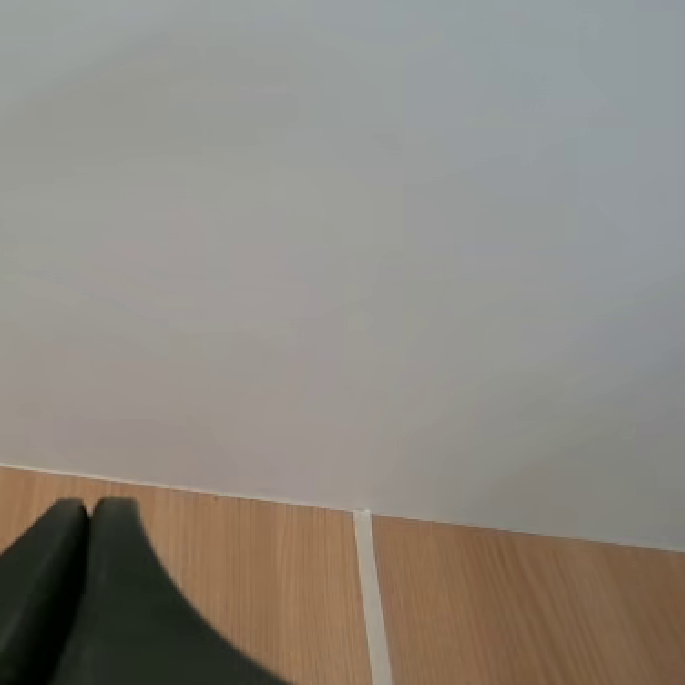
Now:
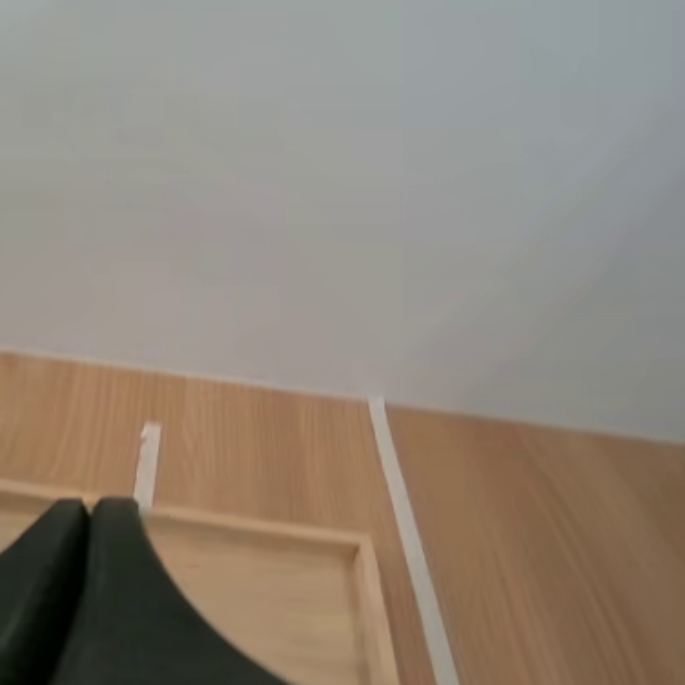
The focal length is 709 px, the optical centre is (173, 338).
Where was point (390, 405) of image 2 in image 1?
[377, 516]
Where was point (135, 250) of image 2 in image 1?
[91, 380]
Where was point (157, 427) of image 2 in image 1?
hidden
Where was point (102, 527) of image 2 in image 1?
on the gripper
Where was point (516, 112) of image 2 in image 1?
[536, 264]
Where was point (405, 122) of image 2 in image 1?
[401, 272]
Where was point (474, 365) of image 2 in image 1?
[471, 483]
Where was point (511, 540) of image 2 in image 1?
out of view
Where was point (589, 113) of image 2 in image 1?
[625, 267]
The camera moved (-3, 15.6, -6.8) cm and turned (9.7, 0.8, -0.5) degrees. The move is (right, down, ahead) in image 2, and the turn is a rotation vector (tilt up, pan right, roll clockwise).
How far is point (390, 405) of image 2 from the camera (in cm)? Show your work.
In image 1: (377, 516)
Lens distortion: small
Without the rotation = (377, 516) rotated by (-9.7, -0.8, 0.5) degrees = (376, 651)
Shift in y = 651 - 405 = 246 px
Pixels from centre = 651 - 338 = 313 px
Depth = (focal length × move down - pixels from centre × move ahead) / shift = (709 × 15.6 - 313 × (-6.8)) / 246 = (11060.4 - (-2128.4)) / 246 = 13188.8 / 246 = 53.6 cm
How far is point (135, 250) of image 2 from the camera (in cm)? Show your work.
In image 1: (91, 380)
Lens distortion: small
Without the rotation = (91, 380) rotated by (-9.7, -0.8, 0.5) degrees = (78, 502)
Shift in y = 502 - 250 = 252 px
Pixels from centre = 502 - 338 = 164 px
Depth = (focal length × move down - pixels from centre × move ahead) / shift = (709 × 15.6 - 164 × (-6.8)) / 252 = (11060.4 - (-1115.2)) / 252 = 12175.6 / 252 = 48.3 cm
